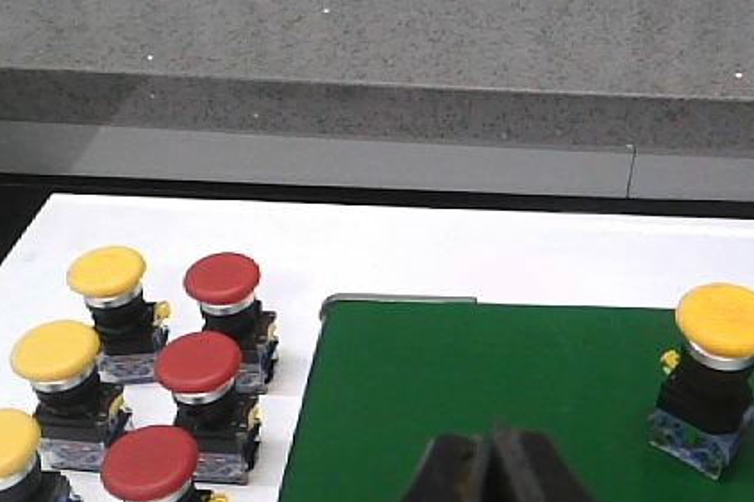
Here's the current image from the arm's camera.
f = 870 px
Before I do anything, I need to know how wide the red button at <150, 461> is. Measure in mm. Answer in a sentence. The true width of the red button at <150, 461> is 37 mm.
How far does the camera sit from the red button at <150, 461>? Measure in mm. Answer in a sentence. In camera coordinates, the red button at <150, 461> has a depth of 359 mm.
